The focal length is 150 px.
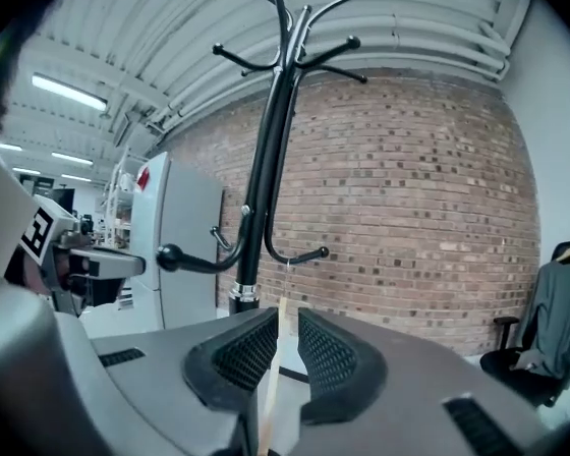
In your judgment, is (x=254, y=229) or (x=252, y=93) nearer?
(x=254, y=229)

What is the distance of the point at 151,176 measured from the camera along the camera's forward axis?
794 millimetres

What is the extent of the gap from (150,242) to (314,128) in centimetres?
133.2

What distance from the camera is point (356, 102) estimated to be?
0.89 meters

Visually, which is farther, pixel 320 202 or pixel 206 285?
pixel 206 285

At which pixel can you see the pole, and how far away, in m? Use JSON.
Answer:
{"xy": [264, 169], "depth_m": 0.206}

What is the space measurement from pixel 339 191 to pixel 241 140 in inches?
39.40

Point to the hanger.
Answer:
(268, 394)

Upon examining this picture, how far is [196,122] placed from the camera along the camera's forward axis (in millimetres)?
1665

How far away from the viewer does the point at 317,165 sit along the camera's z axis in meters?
0.98

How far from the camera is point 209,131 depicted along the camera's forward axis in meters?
1.51

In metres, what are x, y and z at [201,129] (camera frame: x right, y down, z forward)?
(-1.055, -1.221, 1.591)

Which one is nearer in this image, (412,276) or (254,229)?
(254,229)

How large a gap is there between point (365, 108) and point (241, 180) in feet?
3.67

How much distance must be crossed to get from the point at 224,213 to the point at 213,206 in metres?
0.13

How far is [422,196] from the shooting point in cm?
70.9

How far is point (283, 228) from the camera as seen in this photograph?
1.06 m

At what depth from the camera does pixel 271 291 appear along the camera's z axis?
1075 millimetres

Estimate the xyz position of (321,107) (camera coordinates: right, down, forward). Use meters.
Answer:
(0.277, -0.944, 0.997)
